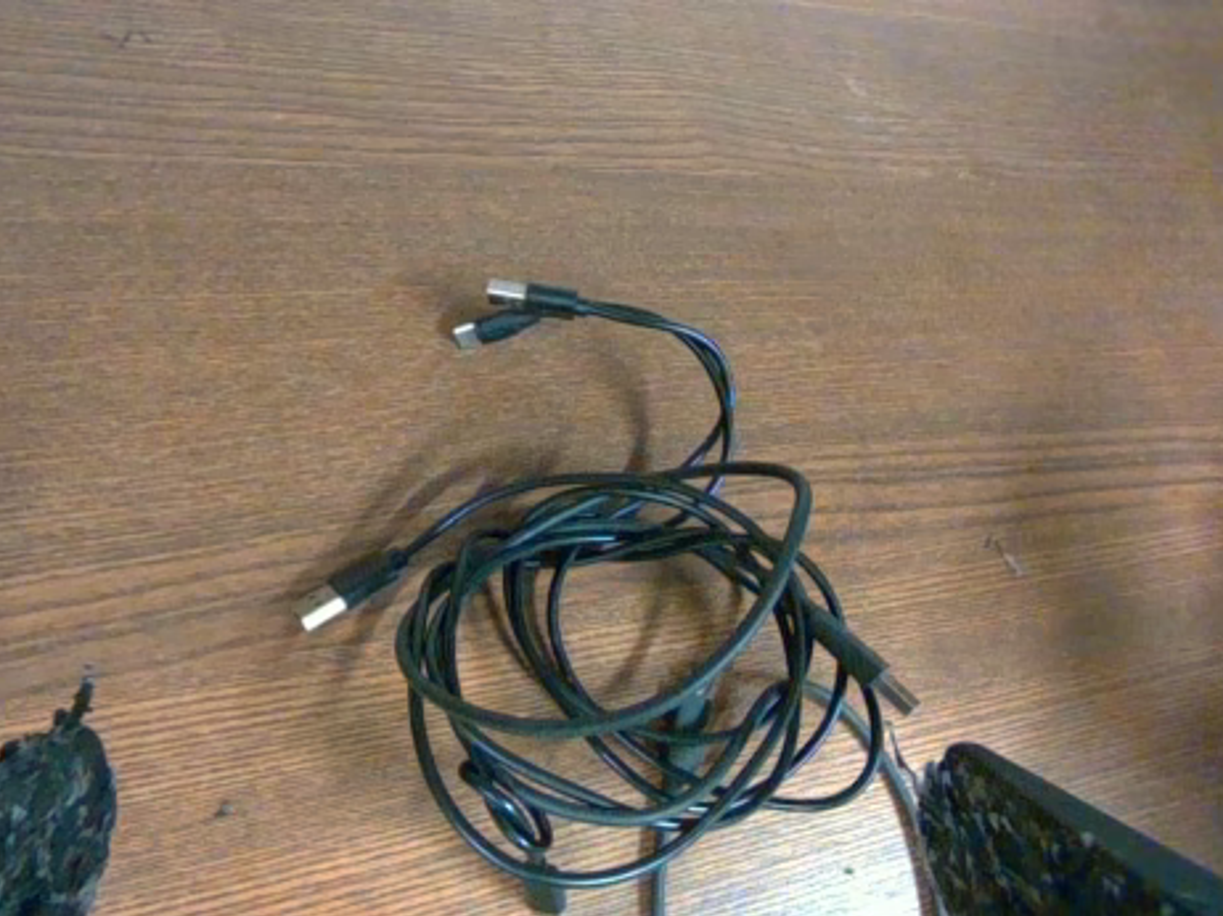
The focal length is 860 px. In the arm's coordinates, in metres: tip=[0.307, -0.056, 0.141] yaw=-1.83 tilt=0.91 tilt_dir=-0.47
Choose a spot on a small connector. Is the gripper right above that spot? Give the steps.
Small connector: pixel (366, 578)
Where the gripper would land: (377, 830)
Offset right in the image ≈ -0.009 m
Offset up in the image ≈ 0.067 m
Image right, in the arm's axes = (cos(yaw), sin(yaw)) = (cos(-1.83), sin(-1.83)) = (-0.256, -0.967)
Image up, in the arm's axes = (-sin(yaw), cos(yaw)) = (0.967, -0.256)
Move = offset right × image right + offset up × image up = -0.009 × (-0.256, -0.967) + 0.067 × (0.967, -0.256) = (0.067, -0.008) m
Target = tip + move = (0.307, -0.056) + (0.067, -0.008) = (0.374, -0.064) m
Distance to move = √(0.067² + (-0.008)²) = 0.067 m
Lined up (within 0.02 m)? 0.067 ≥ 0.02, so no
